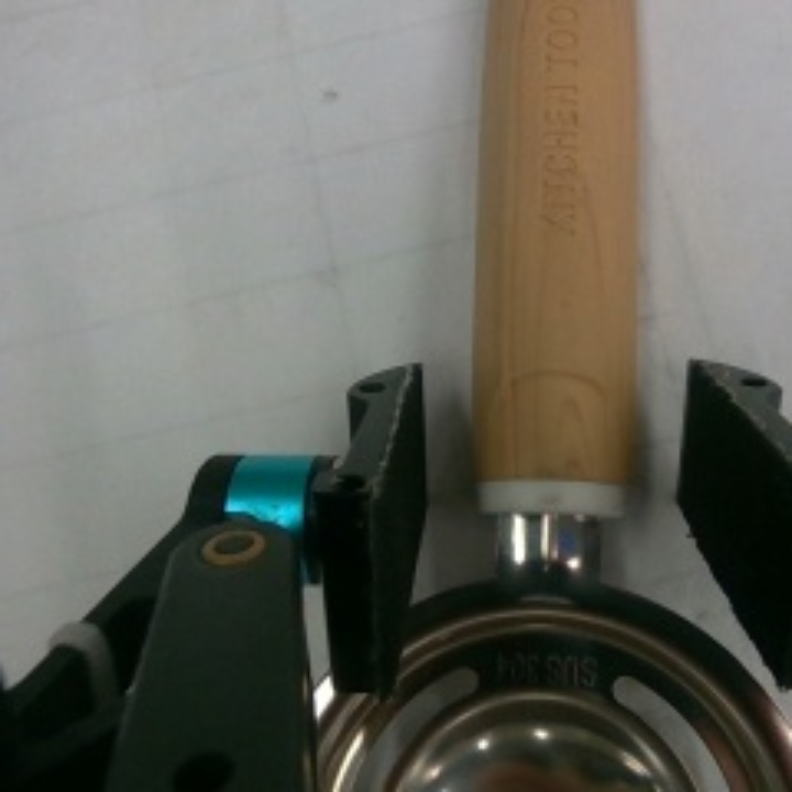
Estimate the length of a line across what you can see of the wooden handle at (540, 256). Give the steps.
Physical size ≈ 2.3 cm
Opposite edges: (475, 255), (637, 259)
Size in the image = √((637 − 475)² + (259 − 255)²) = 162 px
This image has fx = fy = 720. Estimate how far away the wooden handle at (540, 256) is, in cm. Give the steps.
Distance from the camera = focal length × physical size ÷ size in the image = 720 × 2.3 ÷ 162 = 10.2 cm
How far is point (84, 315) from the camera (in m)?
0.118
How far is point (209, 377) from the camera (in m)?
0.115
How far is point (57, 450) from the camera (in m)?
0.114
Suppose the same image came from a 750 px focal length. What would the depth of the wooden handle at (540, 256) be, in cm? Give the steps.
Distance from the camera = focal length × physical size ÷ size in the image = 750 × 2.3 ÷ 162 = 10.6 cm
